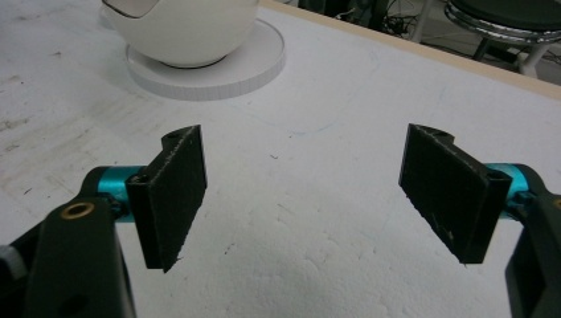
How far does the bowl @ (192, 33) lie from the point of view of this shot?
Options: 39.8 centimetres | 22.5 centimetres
22.5 centimetres

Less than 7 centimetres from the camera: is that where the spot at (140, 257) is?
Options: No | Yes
No

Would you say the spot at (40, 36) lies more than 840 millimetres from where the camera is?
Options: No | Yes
No

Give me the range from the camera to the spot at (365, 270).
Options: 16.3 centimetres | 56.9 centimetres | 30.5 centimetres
16.3 centimetres

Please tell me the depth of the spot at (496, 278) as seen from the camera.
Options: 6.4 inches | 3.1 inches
6.4 inches

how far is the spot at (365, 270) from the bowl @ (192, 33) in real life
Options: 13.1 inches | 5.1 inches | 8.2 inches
8.2 inches

